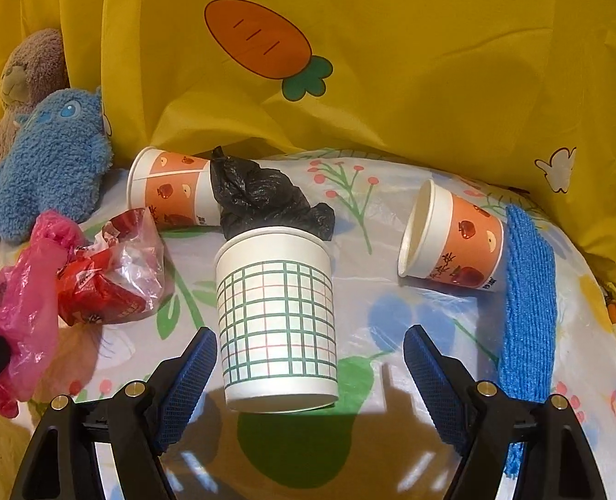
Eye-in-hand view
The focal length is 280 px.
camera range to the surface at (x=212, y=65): 26.0cm
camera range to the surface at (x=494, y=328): 16.9cm
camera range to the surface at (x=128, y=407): 5.9cm
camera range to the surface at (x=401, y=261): 21.7cm
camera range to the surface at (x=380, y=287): 20.0cm
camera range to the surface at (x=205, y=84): 26.8cm
